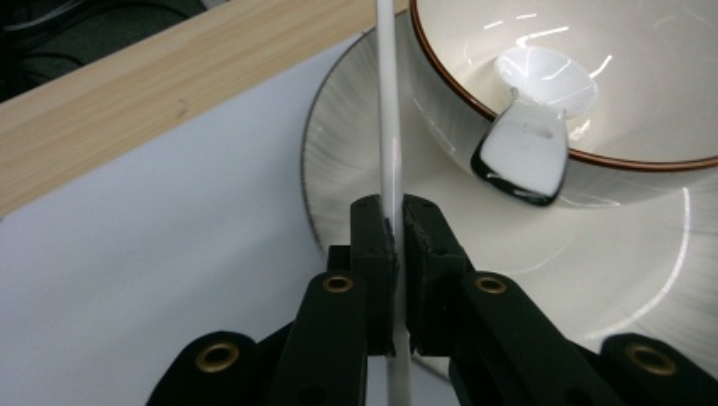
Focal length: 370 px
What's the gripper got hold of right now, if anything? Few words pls a thin white stick
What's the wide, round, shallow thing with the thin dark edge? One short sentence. It's a plate.
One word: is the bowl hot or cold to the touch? Unknown
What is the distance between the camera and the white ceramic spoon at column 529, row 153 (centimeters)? 7.2 centimetres
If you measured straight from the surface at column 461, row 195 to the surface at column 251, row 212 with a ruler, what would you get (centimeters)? 9.3 centimetres
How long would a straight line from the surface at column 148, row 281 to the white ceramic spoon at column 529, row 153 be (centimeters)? 15.3 centimetres
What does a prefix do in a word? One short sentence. A prefix attaches to the start of a word and changes its meaning.
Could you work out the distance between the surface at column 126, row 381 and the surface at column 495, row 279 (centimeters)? 14.3 centimetres
